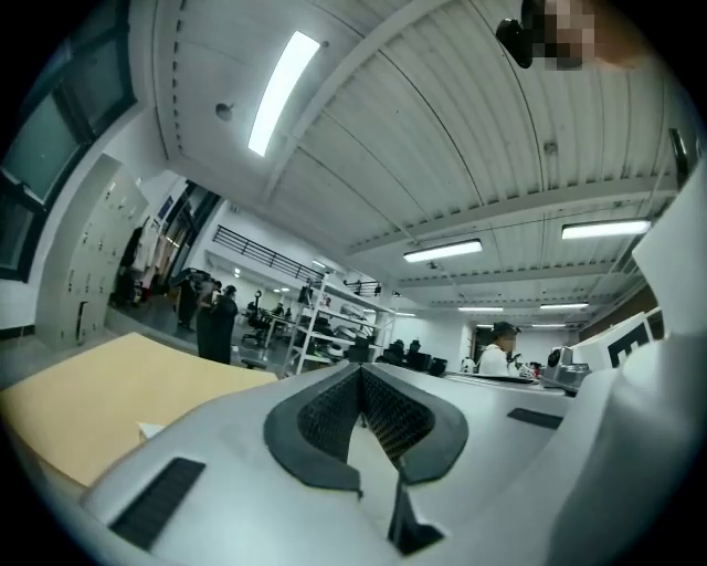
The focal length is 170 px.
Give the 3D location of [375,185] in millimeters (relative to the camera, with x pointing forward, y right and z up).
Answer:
(1825, 215, 1166)

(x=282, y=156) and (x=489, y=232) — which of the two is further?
(x=489, y=232)

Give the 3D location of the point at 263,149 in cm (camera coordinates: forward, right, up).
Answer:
(120.5, -87.3, 124.8)

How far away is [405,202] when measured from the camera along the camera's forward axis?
1966 millimetres

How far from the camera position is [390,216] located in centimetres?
226.9

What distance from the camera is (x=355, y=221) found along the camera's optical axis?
2588 mm

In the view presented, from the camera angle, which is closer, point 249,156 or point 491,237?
point 249,156

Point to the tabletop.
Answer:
(99, 386)

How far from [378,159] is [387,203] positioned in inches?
25.27

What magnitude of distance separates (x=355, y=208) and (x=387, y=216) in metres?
0.47

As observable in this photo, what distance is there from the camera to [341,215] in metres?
2.51

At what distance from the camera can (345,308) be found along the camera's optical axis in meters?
3.08

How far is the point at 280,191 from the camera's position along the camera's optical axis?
2250 mm

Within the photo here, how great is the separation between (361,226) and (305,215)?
3.271 feet

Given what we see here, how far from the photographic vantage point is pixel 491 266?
2650 mm

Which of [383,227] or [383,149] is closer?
[383,149]

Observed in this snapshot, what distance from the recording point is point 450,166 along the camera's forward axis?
132.9 cm

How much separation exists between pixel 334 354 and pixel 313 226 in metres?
2.32
